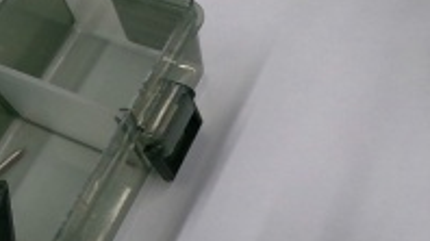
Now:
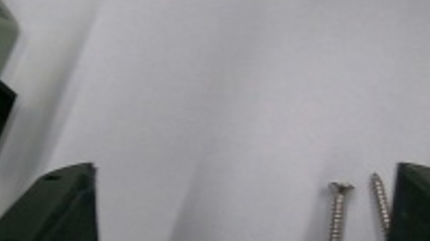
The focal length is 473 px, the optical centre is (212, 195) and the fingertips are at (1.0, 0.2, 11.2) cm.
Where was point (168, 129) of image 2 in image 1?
[315, 161]
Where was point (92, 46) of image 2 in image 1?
[258, 90]
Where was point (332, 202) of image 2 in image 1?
out of view
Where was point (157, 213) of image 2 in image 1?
[301, 227]
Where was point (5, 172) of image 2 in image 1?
[183, 179]
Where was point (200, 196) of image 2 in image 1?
[337, 217]
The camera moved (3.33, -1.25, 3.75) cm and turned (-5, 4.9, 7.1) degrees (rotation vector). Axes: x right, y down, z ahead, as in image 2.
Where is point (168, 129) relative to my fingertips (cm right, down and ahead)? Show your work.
Same point in image 1: (315, 161)
Lens distortion: small
Corrected for the turn = (315, 161) rotated by (5, -4.9, -7.1) degrees = (267, 110)
Disparity in x = 267 - 168 = 99 px
Pixels from centre = 267 - 212 = 55 px
Depth = (focal length * move right - pixels from centre * move ahead) / disparity = (473 * 3.33 - 55 * 3.75) / 99 = (1575.09 - 206.25) / 99 = 1368.84 / 99 = 13.8 cm
Right of the camera = (x - centre x) * depth / focal length = (168 - 212) * 13.8 / 473 = -1.3 cm
Down from the camera = (y - centre y) * depth / focal length = (129 - 195) * 13.8 / 473 = -1.9 cm
Offset = (right, down, depth) - fingertips = (-1.3, -1.9, 13.8) - (1.0, 0.2, 11.2) = (-2.3, -2.1, 2.6) cm
Between the fingers? no
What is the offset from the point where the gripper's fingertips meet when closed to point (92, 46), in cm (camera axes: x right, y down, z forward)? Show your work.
Same point in image 1: (258, 90)
Lens distortion: small
Corrected for the turn = (258, 90) rotated by (5, -4.9, -7.1) degrees = (202, 44)
Disparity in x = 202 - 92 = 110 px
Pixels from centre = 202 - 212 = -10 px
Depth = (focal length * move right - pixels from centre * move ahead) / disparity = (473 * 3.33 - (-10) * 3.75) / 110 = (1575.09 - (-37.5)) / 110 = 1612.59 / 110 = 14.7 cm
Right of the camera = (x - centre x) * depth / focal length = (92 - 212) * 14.7 / 473 = -3.7 cm
Down from the camera = (y - centre y) * depth / focal length = (46 - 195) * 14.7 / 473 = -4.6 cm
Offset = (right, down, depth) - fingertips = (-3.7, -4.6, 14.7) - (1.0, 0.2, 11.2) = (-4.7, -4.8, 3.5) cm
Between the fingers? no
